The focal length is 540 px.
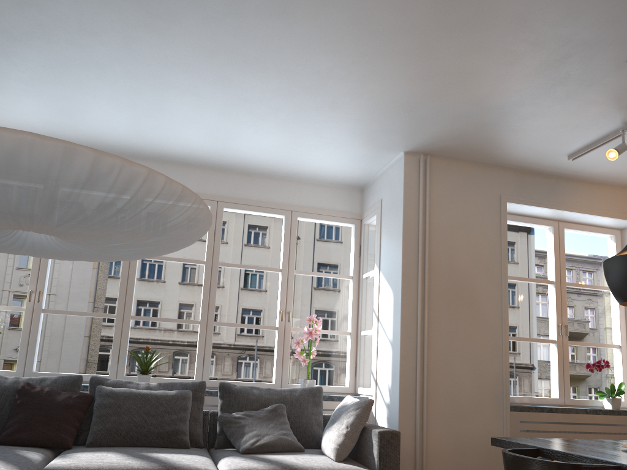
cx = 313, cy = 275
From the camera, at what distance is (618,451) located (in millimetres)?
2603

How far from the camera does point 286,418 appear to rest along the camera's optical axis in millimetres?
3945

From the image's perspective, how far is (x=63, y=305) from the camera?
2225 inches

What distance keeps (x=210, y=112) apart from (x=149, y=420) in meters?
2.19

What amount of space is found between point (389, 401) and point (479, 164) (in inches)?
83.0

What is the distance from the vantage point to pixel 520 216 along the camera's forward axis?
4.88m

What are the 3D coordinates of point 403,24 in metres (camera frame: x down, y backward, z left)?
(-1.31, -2.83, -0.47)

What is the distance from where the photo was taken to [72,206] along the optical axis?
1861 millimetres

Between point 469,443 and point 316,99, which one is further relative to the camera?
point 469,443

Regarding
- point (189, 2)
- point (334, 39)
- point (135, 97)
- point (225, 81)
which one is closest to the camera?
point (189, 2)

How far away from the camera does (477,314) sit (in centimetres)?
434

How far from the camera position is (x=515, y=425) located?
14.0 ft

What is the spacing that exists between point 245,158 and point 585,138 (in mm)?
2699

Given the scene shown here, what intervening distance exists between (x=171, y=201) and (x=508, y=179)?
346cm

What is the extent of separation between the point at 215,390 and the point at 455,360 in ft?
6.39

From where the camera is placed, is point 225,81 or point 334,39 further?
point 225,81

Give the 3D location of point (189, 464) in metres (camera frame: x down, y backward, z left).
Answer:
(1.09, -3.13, 0.72)

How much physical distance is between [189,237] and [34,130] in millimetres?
2775

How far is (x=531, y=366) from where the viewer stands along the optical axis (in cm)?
4866

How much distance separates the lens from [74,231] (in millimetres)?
2051

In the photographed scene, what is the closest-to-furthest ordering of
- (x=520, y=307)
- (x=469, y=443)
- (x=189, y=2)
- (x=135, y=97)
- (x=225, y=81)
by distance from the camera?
(x=189, y=2) < (x=225, y=81) < (x=135, y=97) < (x=469, y=443) < (x=520, y=307)

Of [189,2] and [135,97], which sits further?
[135,97]

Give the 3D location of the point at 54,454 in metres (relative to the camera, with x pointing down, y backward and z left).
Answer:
(1.13, -3.41, 1.63)
